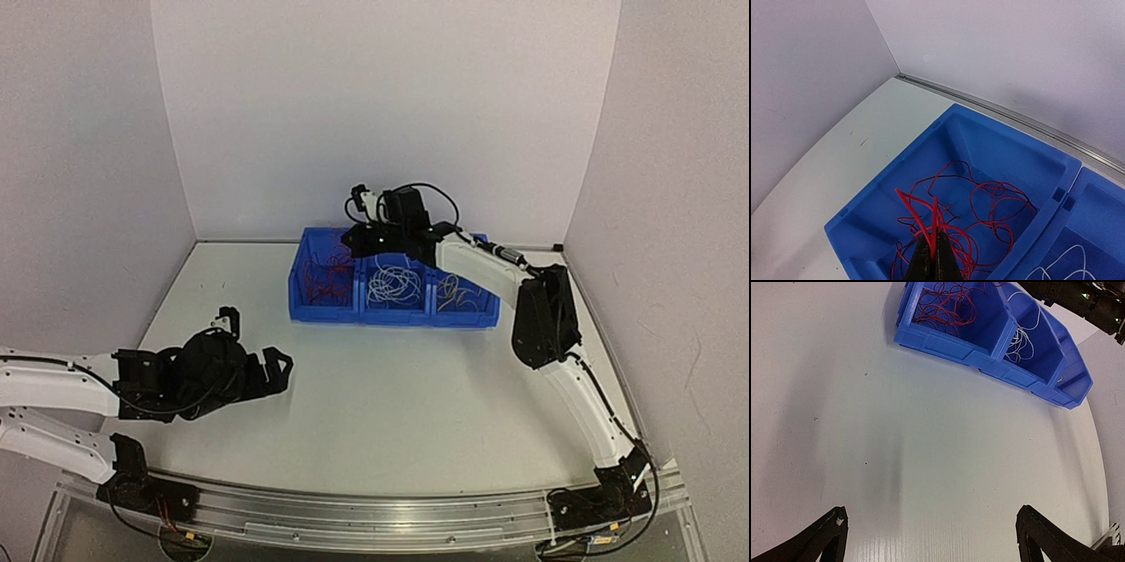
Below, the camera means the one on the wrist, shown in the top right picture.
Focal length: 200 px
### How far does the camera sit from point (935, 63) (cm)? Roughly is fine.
roughly 44 centimeters

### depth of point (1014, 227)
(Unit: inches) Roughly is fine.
roughly 9 inches

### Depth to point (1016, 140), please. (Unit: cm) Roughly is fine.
roughly 17 centimeters

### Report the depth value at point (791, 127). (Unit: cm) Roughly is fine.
roughly 44 centimeters

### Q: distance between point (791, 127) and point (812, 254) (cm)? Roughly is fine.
roughly 33 centimeters

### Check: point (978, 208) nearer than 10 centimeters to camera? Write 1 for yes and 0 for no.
0

